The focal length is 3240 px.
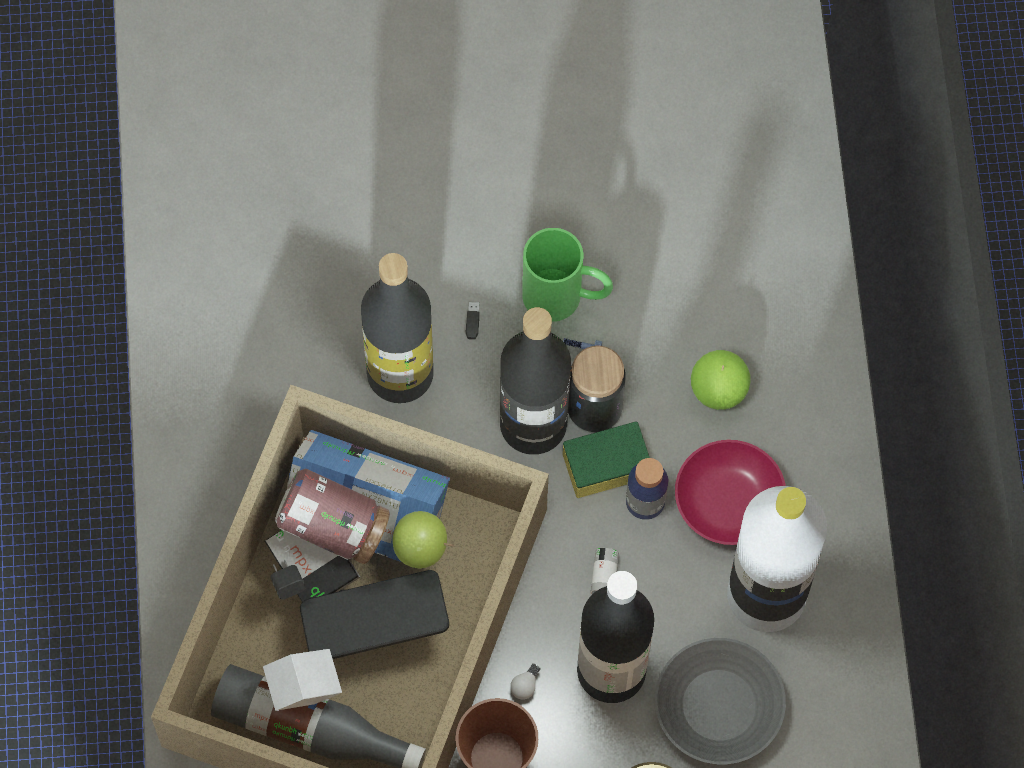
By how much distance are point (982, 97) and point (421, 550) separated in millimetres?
1465

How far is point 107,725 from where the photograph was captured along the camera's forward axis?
4.231 metres

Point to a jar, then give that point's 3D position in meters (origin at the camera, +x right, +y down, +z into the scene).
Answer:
(596, 388), at (0.092, 0.005, 3.544)

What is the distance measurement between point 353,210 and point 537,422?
381mm

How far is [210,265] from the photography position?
372.4 centimetres

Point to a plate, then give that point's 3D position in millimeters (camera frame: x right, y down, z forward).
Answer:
[720, 701], at (227, 346, 3534)

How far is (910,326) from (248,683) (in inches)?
39.42

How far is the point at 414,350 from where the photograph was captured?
11.581ft

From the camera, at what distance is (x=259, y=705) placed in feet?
11.383

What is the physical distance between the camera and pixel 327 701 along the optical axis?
3.481 metres

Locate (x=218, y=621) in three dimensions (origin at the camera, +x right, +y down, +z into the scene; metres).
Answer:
(-0.319, 0.258, 3.519)

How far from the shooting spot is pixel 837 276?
3725 mm

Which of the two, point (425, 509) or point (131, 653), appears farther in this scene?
point (131, 653)

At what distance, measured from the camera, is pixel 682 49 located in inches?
150.80

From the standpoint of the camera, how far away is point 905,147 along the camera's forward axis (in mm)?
3920

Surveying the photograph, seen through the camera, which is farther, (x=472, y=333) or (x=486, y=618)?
(x=472, y=333)

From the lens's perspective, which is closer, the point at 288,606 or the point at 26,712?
the point at 288,606

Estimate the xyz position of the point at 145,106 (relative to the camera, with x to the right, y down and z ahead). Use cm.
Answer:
(-43.0, -32.5, 379.8)

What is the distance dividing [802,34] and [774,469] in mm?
560
